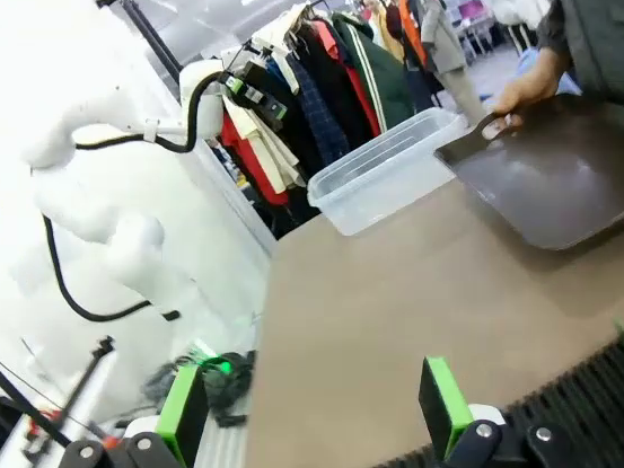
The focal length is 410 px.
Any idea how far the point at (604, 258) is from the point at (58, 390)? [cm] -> 145.3 centimetres.
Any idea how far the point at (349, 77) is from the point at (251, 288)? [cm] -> 117.1 centimetres.
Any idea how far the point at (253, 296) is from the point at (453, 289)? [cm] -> 173.1 centimetres.
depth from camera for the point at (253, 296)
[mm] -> 2126 millimetres.
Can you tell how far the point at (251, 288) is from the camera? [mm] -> 2112 millimetres.
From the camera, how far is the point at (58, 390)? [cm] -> 108.9 centimetres.
